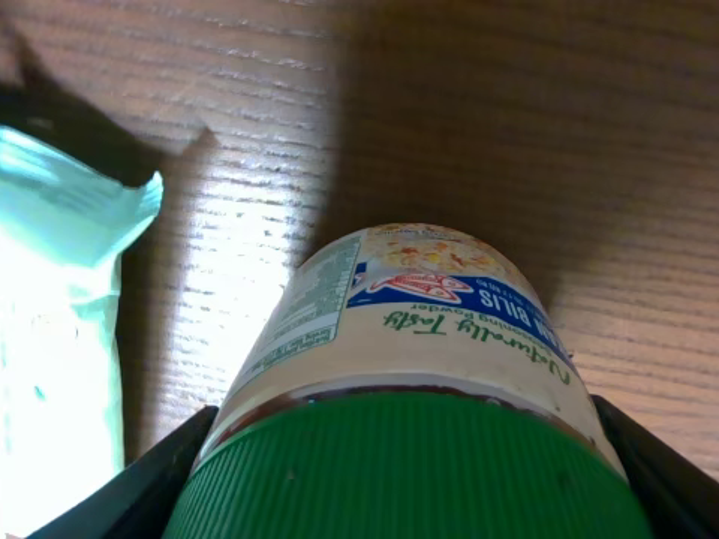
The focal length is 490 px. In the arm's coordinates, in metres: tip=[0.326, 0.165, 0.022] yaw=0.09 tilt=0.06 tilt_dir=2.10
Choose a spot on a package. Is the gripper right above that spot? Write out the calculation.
Package: pixel (33, 219)
Spot straight below the gripper: (397, 355)
Offset right in the picture ≈ -0.066 m
Offset up in the picture ≈ 0.043 m
Picture right, in the arm's axes = (cos(yaw), sin(yaw)) = (cos(0.09), sin(0.09)) = (0.996, 0.090)
Picture up, in the arm's axes = (-sin(yaw), cos(yaw)) = (-0.090, 0.996)
Move = offset right · picture right + offset up · picture up = -0.066 · (0.996, 0.090) + 0.043 · (-0.090, 0.996) = (-0.070, 0.037) m
Target = tip + move = (0.326, 0.165) + (-0.070, 0.037) = (0.256, 0.202) m
Distance to move = √((-0.070)² + 0.037²) = 0.079 m
Lined up (within 0.02 m)? 0.079 ≥ 0.02, so no
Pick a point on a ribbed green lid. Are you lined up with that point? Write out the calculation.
Ribbed green lid: pixel (376, 464)
Spot straight below the gripper: (397, 355)
Offset right in the picture ≈ 0.000 m
Offset up in the picture ≈ 0.028 m, after correcting for the viewing angle (in raw pixels, the point is below the landing spot)
Picture right, in the arm's axes = (cos(yaw), sin(yaw)) = (cos(0.09), sin(0.09)) = (0.996, 0.090)
Picture up, in the arm's axes = (-sin(yaw), cos(yaw)) = (-0.090, 0.996)
Move = offset right · picture right + offset up · picture up = 0.000 · (0.996, 0.090) + 0.028 · (-0.090, 0.996) = (-0.003, 0.028) m
Target = tip + move = (0.326, 0.165) + (-0.003, 0.028) = (0.323, 0.193) m
Distance to move = √((-0.003)² + 0.028²) = 0.028 m
Lined up (within 0.02 m)? 0.028 ≥ 0.02, so no
